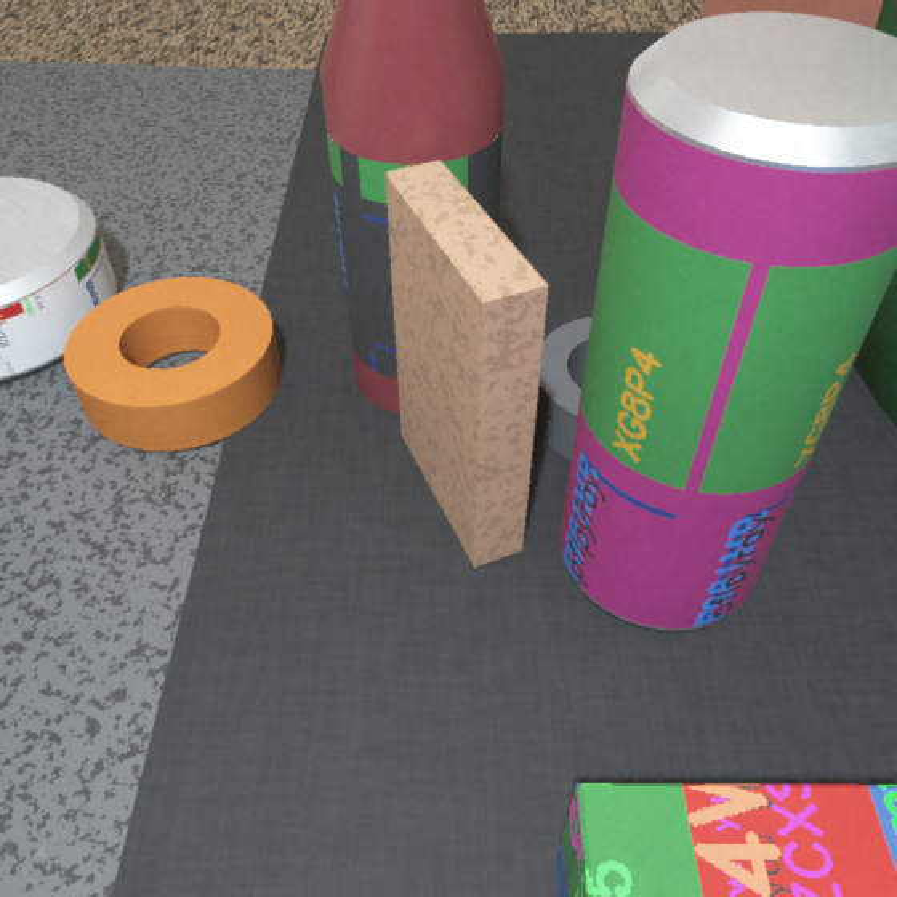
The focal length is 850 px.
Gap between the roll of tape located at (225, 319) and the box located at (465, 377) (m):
0.047
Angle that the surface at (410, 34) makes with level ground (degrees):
70
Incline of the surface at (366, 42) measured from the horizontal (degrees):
70
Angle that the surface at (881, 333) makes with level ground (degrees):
74
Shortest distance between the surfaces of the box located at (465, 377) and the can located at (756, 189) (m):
0.010
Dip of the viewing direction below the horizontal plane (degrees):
46
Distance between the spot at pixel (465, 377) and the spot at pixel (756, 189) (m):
0.079
